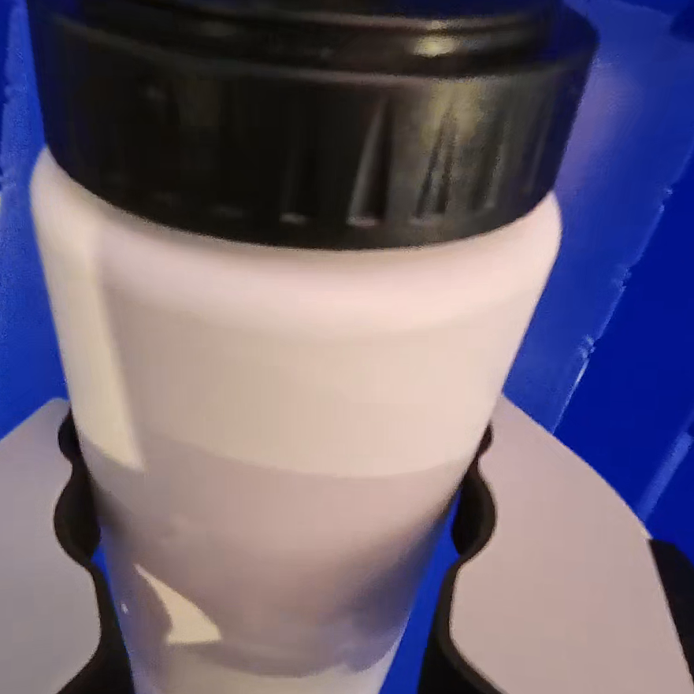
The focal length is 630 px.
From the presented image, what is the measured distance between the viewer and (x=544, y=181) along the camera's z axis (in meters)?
0.078

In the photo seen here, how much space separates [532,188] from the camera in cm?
7.6

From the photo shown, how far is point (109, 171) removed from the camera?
0.221ft

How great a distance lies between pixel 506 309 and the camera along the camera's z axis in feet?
0.257

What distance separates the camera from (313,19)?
62 mm

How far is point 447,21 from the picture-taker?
6.4 cm

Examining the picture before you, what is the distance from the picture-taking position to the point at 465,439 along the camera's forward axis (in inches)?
3.67

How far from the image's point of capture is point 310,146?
62 millimetres

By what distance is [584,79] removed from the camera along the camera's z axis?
0.075 metres
